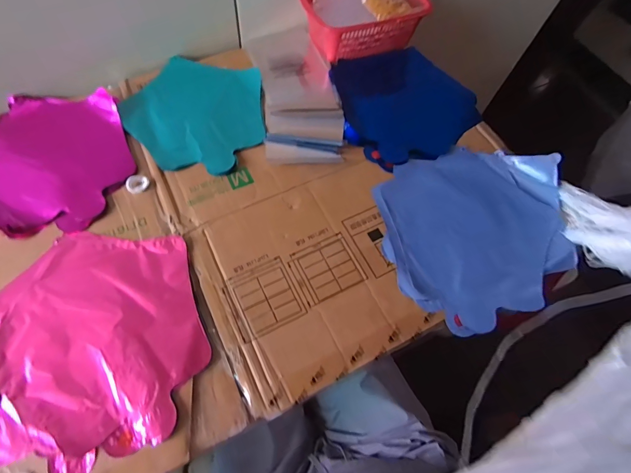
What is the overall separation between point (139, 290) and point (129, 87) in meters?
0.376

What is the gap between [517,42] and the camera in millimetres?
1119

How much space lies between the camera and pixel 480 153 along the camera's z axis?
0.551 m

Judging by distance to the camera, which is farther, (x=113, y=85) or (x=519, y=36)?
(x=519, y=36)

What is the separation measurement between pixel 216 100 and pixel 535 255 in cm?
53.4

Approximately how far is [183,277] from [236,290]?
0.068 meters

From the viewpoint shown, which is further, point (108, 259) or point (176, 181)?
point (176, 181)

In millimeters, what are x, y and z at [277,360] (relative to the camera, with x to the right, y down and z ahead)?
(-45, 142, 396)

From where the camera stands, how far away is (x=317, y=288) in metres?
0.435

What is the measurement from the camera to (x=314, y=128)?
531 mm

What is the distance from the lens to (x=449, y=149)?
543mm

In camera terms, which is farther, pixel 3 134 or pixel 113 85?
pixel 113 85

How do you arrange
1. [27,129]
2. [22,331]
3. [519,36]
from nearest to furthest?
[22,331], [27,129], [519,36]

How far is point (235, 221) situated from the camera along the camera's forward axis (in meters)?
0.460

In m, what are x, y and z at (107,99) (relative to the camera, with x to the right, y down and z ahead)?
(-0.330, -0.217, 0.517)

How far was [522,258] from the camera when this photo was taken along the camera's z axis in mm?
490

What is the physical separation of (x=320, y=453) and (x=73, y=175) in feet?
1.736

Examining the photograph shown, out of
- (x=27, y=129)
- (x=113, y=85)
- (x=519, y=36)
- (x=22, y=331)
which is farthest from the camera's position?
(x=519, y=36)

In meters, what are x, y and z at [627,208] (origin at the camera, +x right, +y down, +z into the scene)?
(0.391, -0.036, 0.456)

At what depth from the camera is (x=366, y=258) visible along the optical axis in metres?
0.458

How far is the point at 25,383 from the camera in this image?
35.6 cm

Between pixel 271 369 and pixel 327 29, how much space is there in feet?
1.740

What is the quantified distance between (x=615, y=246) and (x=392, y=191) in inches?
10.77
